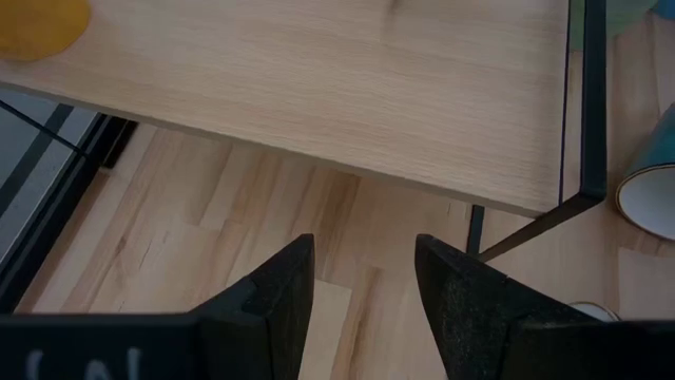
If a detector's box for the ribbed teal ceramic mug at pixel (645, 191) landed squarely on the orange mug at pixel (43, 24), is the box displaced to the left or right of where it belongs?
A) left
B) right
A
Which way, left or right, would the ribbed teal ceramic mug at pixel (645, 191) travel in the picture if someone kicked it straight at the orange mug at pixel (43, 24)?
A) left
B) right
A
